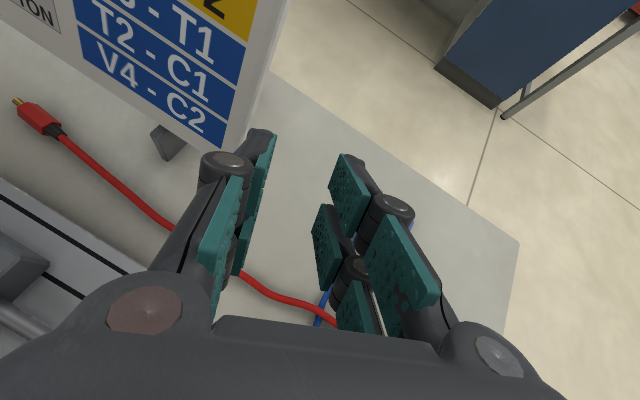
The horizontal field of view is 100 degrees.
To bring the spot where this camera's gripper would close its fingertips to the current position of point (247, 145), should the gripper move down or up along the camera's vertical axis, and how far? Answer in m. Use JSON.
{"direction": "up", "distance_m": 0.023}

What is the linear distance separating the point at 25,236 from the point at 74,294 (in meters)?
0.05

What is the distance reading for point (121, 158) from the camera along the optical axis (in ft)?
0.77

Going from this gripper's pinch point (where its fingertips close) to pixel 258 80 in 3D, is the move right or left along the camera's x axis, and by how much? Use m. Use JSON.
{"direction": "left", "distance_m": 0.025}

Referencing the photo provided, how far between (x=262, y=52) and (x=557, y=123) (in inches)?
97.57

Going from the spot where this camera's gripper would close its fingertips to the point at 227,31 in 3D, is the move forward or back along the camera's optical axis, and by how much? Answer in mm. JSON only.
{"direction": "forward", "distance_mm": 18}

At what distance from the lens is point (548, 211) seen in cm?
155.8

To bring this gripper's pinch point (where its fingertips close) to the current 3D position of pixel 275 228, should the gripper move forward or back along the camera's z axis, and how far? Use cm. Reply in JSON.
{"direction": "forward", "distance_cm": 12.4}

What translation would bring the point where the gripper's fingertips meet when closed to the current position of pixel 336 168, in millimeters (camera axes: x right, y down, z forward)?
(20, -18, 7)

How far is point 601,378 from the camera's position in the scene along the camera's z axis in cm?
126.8

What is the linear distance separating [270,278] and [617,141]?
2964 mm

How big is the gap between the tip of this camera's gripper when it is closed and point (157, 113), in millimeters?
151

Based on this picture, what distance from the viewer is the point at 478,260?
0.31m

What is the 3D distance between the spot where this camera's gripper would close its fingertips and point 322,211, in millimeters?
21

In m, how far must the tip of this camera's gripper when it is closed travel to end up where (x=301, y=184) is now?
0.15

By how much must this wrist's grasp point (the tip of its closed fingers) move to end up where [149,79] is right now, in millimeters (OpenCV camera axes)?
(-107, -85, 58)

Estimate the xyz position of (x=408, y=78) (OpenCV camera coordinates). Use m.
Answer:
(0.526, -0.722, 1.607)

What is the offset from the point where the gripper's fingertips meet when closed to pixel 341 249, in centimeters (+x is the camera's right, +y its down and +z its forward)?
(2.1, 2.0, -0.9)

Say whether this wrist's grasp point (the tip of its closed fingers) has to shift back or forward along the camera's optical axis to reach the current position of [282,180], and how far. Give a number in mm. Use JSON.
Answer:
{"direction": "forward", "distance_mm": 143}

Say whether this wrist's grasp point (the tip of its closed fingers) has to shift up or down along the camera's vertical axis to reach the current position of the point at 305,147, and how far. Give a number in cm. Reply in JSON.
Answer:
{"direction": "up", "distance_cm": 5.9}
